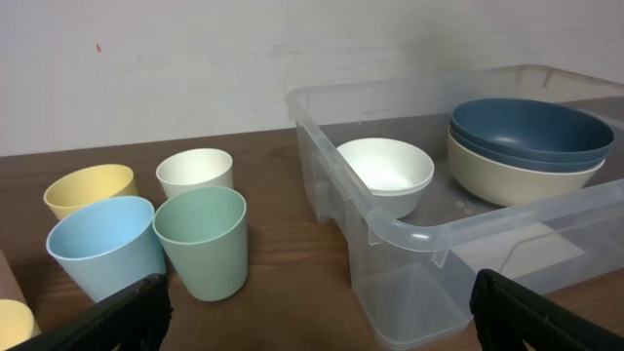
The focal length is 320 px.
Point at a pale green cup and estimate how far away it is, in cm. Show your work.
Location: (200, 223)
Edge pixels: (199, 188), (202, 299)
Size in pixels = √((202 − 199)² + (299 − 188)²) = 111 px
Actual size ≈ 10.1 cm
Depth = focal length × actual size / size in pixels = 320 × 10.1 / 111 = 29.1 cm
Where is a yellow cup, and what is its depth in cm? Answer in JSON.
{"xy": [100, 181], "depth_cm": 33.8}
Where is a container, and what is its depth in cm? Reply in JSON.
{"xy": [549, 242], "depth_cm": 21.7}
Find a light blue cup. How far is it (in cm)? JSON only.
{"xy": [115, 225], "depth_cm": 29.1}
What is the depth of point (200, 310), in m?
0.28
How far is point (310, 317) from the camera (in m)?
0.27
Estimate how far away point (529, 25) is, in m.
0.58
